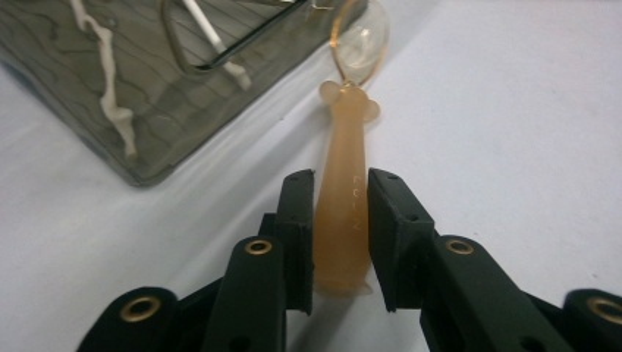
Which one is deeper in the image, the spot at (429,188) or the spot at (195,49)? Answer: the spot at (195,49)
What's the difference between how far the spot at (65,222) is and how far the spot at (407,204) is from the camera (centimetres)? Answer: 3.5 cm
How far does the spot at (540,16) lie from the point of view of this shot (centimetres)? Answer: 17.5 cm
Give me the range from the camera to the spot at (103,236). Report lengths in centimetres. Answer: 11.1 cm
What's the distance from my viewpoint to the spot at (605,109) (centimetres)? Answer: 14.4 cm
